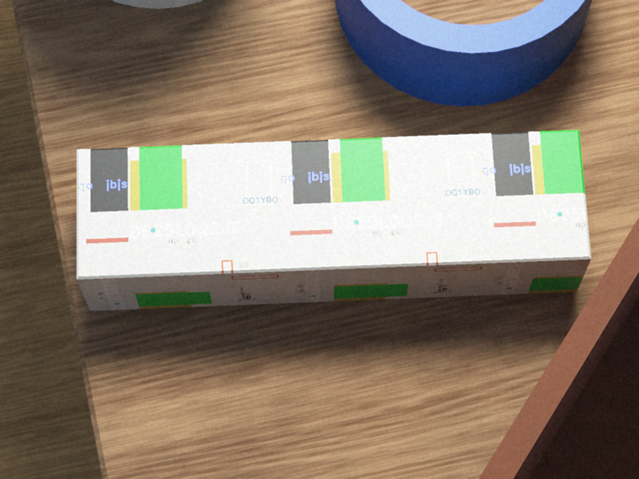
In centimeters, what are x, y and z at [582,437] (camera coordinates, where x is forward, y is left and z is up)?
(64.5, -9.2, -6.9)

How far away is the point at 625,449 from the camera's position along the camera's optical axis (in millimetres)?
643

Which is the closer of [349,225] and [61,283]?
[349,225]

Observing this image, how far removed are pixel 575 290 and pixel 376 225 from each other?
0.268 feet

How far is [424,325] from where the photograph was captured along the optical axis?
66.1 centimetres

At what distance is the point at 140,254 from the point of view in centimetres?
62.9

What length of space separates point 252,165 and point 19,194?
875 millimetres

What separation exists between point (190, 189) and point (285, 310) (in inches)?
2.36

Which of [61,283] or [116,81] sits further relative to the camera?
[61,283]

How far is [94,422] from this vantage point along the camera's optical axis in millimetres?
651

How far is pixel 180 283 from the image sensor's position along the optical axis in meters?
0.636

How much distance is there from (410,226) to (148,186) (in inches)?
3.57

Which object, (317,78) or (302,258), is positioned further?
(317,78)

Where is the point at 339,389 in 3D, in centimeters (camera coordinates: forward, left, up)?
(65.4, -0.7, -5.3)

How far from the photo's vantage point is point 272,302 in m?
0.662

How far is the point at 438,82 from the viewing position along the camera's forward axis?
0.670 metres

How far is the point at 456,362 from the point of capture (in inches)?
25.85

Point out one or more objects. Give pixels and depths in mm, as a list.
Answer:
- box (331, 220): 632 mm
